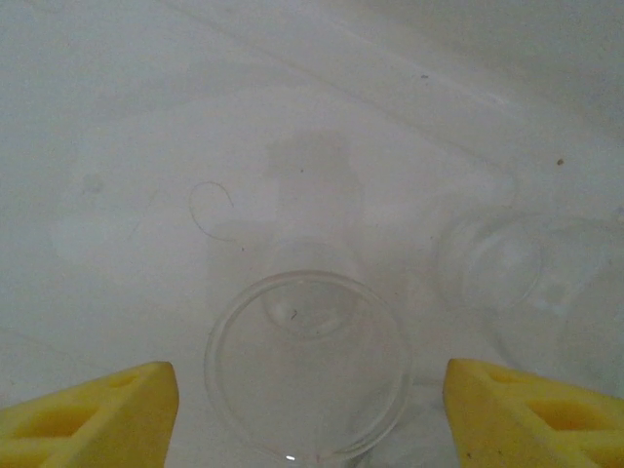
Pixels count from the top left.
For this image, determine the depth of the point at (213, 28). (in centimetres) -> ~13.3 centimeters
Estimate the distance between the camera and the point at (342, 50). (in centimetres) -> ~13.5 centimeters
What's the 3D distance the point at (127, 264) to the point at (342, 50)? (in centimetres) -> ~11.2 centimeters
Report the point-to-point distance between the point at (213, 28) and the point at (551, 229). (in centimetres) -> ~14.5 centimeters
